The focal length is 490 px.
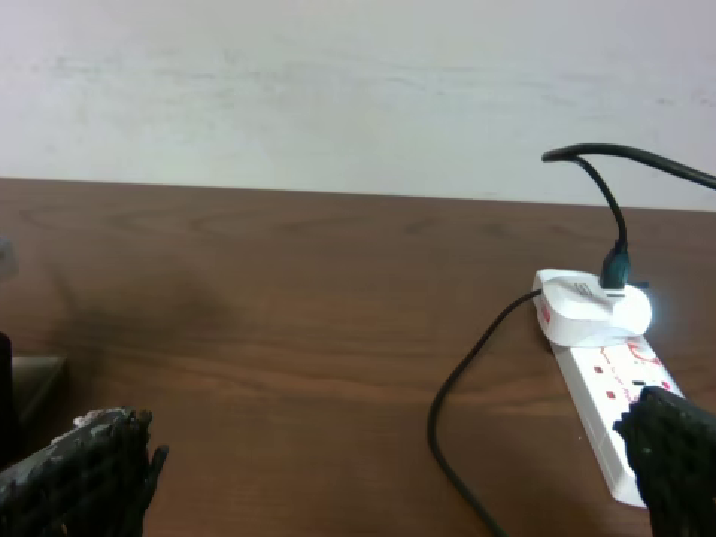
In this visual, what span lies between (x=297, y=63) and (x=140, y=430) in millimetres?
503

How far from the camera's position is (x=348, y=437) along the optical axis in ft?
0.966

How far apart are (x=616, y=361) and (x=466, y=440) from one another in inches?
4.61

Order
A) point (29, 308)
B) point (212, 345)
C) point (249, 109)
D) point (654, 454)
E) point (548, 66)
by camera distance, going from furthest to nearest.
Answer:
1. point (249, 109)
2. point (548, 66)
3. point (29, 308)
4. point (212, 345)
5. point (654, 454)

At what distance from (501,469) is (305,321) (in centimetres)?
18.5

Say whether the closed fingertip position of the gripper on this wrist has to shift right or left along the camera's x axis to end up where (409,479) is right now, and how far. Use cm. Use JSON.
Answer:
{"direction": "right", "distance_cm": 2.6}

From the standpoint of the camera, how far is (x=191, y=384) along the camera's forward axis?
33.2 centimetres

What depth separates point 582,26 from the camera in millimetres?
490

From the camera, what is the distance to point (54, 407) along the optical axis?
0.315 m

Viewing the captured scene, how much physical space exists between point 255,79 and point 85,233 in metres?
0.246

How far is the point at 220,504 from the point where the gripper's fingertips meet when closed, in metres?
0.201

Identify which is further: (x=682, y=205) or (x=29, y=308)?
(x=682, y=205)

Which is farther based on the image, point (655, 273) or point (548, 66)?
point (548, 66)

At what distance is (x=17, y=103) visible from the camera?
0.585m

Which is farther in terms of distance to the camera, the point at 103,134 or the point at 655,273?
the point at 103,134

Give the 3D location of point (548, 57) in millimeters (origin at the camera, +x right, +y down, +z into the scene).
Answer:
(204, -226, 508)

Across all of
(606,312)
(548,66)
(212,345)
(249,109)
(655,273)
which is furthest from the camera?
(249,109)

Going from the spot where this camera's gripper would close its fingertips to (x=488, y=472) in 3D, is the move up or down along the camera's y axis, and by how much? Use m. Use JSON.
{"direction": "down", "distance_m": 0.081}

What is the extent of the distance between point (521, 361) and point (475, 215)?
247 mm

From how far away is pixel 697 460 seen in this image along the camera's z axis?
0.071 metres

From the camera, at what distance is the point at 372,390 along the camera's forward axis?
0.327 m

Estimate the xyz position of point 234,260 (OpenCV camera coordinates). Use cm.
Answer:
(-11.8, -0.8, 47.0)

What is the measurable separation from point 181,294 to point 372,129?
287 mm

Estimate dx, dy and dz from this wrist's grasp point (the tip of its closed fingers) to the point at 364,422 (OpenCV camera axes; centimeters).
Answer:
(0.2, 6.2, 20.9)

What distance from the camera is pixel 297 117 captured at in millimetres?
561

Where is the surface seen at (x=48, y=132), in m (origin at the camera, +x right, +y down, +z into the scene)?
(-0.379, -0.168, 0.600)

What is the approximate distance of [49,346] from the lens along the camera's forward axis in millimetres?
365
